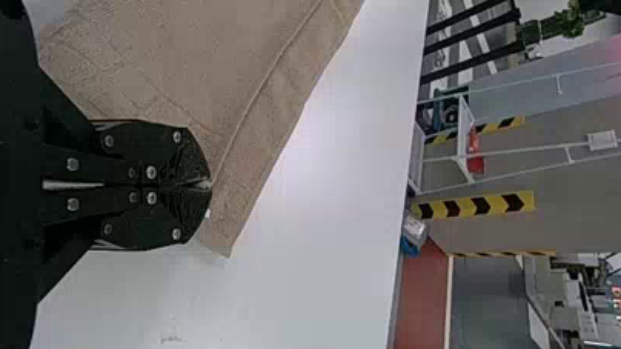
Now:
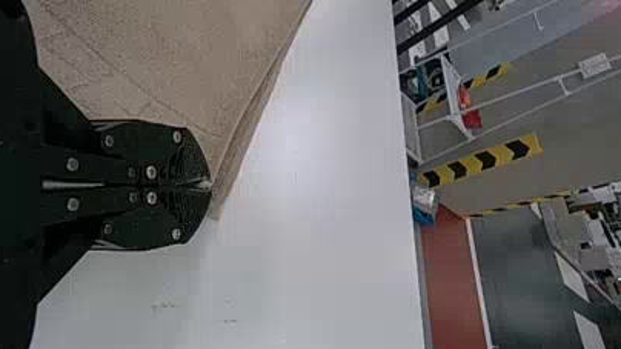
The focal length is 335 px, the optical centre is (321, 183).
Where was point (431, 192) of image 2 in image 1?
[421, 225]
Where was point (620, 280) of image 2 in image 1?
[585, 343]
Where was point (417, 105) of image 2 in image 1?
[427, 136]
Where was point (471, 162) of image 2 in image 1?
[466, 204]
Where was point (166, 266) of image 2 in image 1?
[179, 304]
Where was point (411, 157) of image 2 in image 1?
[410, 187]
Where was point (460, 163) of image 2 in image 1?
[455, 203]
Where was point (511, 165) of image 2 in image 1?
[504, 216]
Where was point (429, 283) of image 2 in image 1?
[400, 312]
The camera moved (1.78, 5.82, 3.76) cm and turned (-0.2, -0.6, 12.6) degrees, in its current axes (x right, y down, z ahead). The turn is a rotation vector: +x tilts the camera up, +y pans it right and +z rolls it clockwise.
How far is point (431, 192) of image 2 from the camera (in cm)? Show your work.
In image 1: (421, 225)
Lens distortion: small
Without the rotation = (421, 225) rotated by (0.2, 0.6, -12.6) degrees = (431, 201)
Disparity in y = 201 - 192 = 9 px, too small to triangulate
Estimated depth ≈ 221.7 cm
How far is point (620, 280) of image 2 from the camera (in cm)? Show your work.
In image 1: (585, 343)
Lens distortion: small
Without the rotation = (585, 343) rotated by (0.2, 0.6, -12.6) degrees = (619, 281)
Disparity in x = 619 - 620 = -1 px, too small to triangulate
Estimated depth ≈ 1008.8 cm
